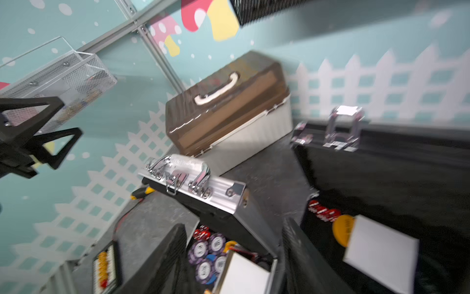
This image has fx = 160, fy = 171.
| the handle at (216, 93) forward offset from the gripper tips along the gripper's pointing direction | 350 millimetres. |
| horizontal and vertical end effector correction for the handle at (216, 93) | Left 41 millimetres / up 8 millimetres. |
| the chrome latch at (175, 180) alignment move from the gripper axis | Left 78 millimetres / down 55 millimetres. |
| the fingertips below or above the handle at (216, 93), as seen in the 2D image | Below. |
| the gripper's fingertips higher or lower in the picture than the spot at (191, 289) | Higher. |
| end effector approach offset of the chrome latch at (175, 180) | 116 millimetres. |
